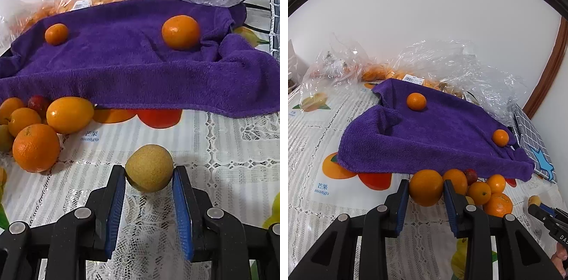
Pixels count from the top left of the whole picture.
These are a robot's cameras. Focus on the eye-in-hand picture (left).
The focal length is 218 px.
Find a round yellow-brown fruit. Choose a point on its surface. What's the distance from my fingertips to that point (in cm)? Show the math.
Where the fingertips would meet: pixel (150, 176), depth ≈ 12.9 cm
Round yellow-brown fruit: pixel (149, 166), depth ≈ 11.0 cm
Ahead = object depth - fingertip depth = 11.0 - 12.9 = -1.9 cm
Right of the fingertips ≈ -0.1 cm
Down from the fingertips ≈ -1.1 cm
Distance = √(ahead² + right² + down²) = √((-1.9)² + (-0.1)² + (-1.1)²) = 2.2 cm
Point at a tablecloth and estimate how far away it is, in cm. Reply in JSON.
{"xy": [268, 145], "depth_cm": 14.2}
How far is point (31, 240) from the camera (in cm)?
6.4
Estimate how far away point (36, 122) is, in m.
0.18
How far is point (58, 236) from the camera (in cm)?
6.2
